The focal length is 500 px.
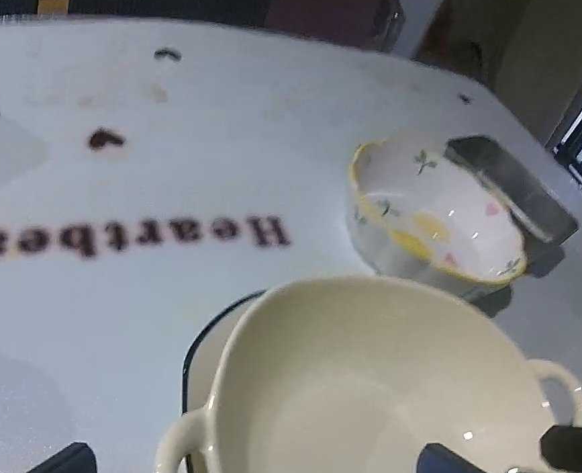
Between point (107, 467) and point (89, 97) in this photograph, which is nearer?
point (107, 467)

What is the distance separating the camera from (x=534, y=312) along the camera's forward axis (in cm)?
38.8

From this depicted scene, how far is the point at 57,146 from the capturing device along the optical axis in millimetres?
339

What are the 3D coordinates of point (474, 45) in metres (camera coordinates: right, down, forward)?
(1.177, -1.270, 2.935)

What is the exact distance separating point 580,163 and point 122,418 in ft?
9.629

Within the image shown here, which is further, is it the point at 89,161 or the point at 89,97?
the point at 89,97

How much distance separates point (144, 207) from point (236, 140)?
4.66 inches

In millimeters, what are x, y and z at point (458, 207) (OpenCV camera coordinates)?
(142, -28, 413)

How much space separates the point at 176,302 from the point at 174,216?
0.233 ft

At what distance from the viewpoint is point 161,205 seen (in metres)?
0.326

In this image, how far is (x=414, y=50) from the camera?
8.200 ft

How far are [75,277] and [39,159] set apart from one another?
0.113 m

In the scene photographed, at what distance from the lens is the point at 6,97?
14.38 inches

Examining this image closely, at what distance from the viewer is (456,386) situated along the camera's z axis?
22.6cm

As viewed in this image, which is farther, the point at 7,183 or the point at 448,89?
the point at 448,89

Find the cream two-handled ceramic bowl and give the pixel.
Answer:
(365,419)

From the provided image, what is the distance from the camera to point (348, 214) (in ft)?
1.178

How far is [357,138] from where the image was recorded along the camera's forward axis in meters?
0.479
